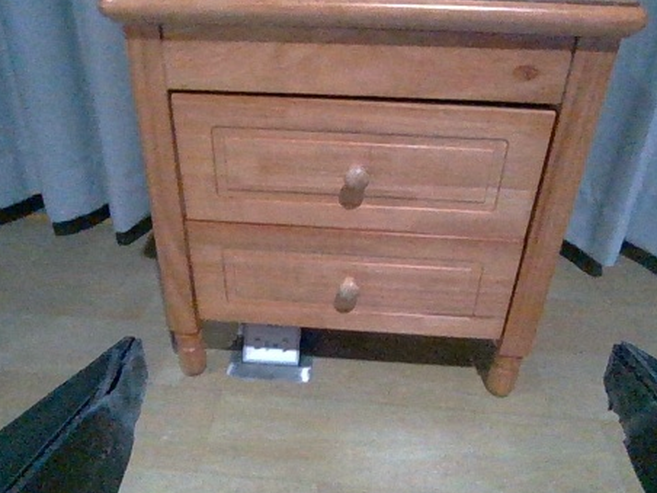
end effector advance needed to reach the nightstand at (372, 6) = 16.4 inches
